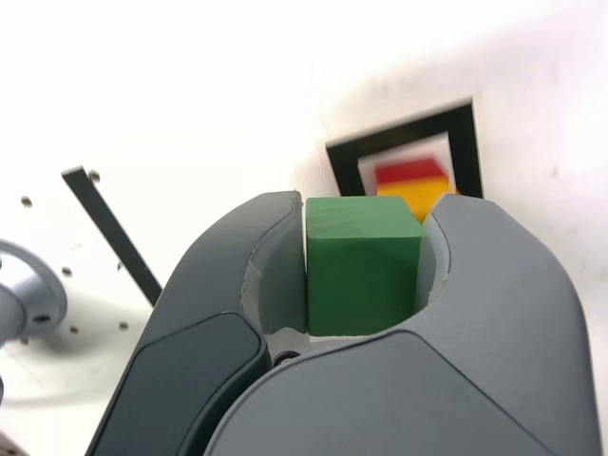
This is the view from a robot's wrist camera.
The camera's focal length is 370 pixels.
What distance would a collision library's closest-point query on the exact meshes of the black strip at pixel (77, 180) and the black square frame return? 17.2 cm
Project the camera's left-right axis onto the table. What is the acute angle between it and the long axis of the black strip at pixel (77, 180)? 70 degrees
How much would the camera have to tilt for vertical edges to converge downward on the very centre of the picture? 29 degrees
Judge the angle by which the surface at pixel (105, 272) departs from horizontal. 0 degrees
